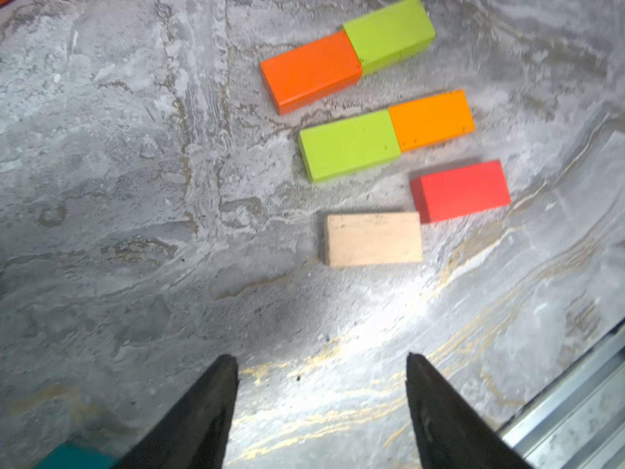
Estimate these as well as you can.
sensor-to-lime-green block at x=348, y=147 distance ... 6.3 inches.
Distance (the grey marbled worktop at x=115, y=203, the light orange block at x=432, y=120) ... 7.9 inches.
distance from camera to the light orange block at x=432, y=120 ... 6.5 inches.
the grey marbled worktop at x=115, y=203 range from camera ... 6.2 inches.
the red rectangular block at x=460, y=190 depth ... 6.5 inches.
the deep orange block at x=311, y=74 distance from viewpoint ... 6.4 inches.
